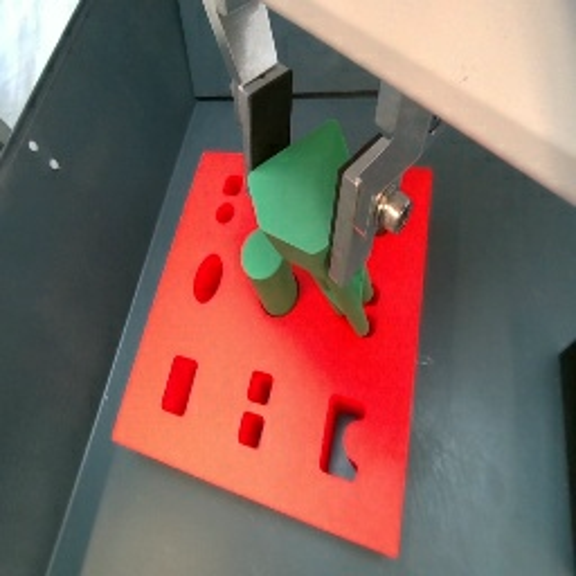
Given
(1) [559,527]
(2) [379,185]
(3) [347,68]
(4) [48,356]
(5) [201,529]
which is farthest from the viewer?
(3) [347,68]

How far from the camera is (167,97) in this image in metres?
0.44

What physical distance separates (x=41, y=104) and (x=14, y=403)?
201 mm

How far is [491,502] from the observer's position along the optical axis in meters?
0.26

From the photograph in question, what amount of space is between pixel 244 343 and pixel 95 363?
17.6cm

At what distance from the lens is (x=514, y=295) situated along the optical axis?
30.2 centimetres

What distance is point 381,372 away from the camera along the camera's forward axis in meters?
0.26

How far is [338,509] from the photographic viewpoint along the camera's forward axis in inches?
9.25

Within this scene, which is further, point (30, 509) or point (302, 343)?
point (30, 509)

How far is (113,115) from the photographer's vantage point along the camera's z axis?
378 millimetres

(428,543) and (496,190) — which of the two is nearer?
(428,543)

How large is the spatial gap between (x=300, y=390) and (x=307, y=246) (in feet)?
0.51

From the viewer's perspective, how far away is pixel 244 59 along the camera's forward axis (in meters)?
0.12

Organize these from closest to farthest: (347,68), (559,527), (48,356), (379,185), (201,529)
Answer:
(379,185), (559,527), (201,529), (48,356), (347,68)

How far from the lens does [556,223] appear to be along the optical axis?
12.32 inches

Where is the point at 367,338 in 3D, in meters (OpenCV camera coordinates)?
(0.066, 0.027, 0.267)

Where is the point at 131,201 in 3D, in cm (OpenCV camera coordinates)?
(-17.0, -7.6, 39.8)

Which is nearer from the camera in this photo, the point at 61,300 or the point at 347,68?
the point at 61,300

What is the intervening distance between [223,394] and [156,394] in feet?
0.20

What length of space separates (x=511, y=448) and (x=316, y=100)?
340mm

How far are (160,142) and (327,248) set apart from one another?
36.5cm

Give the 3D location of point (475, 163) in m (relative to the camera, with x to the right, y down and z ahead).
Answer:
(0.196, -0.096, 0.351)

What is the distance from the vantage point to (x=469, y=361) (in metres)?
0.29
